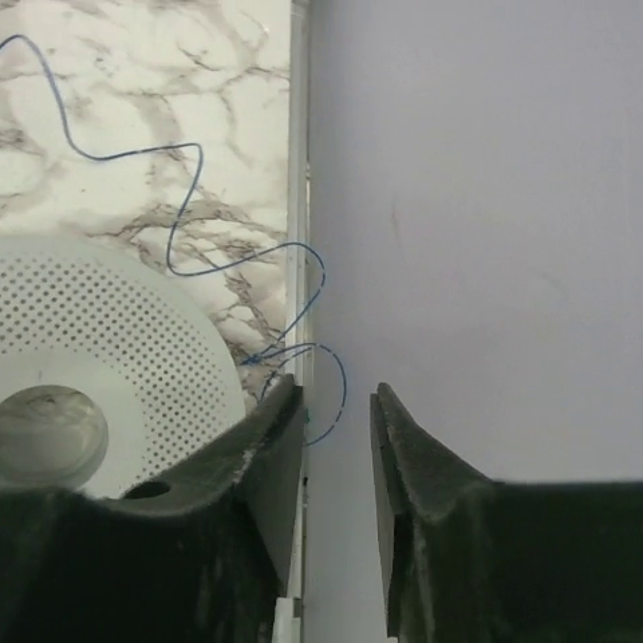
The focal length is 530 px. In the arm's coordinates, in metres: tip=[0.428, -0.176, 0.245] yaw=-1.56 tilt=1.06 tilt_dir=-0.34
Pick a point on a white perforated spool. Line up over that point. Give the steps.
White perforated spool: at (26, 311)
Where the gripper would land: (193, 385)
Gap right in the picture ≈ -0.081 m
Gap up in the picture ≈ 0.037 m
Picture right, in the arm's axes = (cos(yaw), sin(yaw)) = (cos(-1.56), sin(-1.56)) = (0.011, -1.000)
Picture up, in the arm's axes = (-sin(yaw), cos(yaw)) = (1.000, 0.011)
Move = gap right × picture right + gap up × picture up = -0.081 × (0.011, -1.000) + 0.037 × (1.000, 0.011) = (0.036, 0.081) m
New position = tip + move = (0.428, -0.176) + (0.036, 0.081) = (0.464, -0.095) m
Distance to move = √(0.036² + 0.081²) = 0.089 m
Lined up already (within 0.02 m)? 0.089 ≥ 0.02, so no
